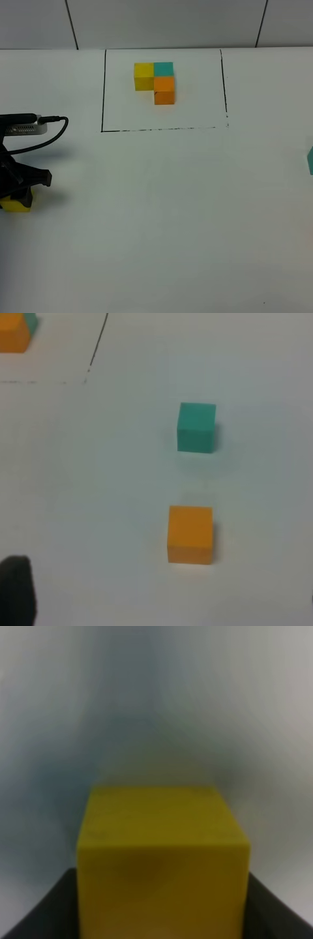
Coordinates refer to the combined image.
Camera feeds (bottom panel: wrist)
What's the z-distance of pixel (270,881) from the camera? 15.4 centimeters
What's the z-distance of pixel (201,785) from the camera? 13.3 centimeters
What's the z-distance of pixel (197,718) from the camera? 12.2 centimeters
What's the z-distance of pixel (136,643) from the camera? 11.0 centimeters
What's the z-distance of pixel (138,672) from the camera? 11.4 centimeters
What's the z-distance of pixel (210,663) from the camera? 11.4 centimeters
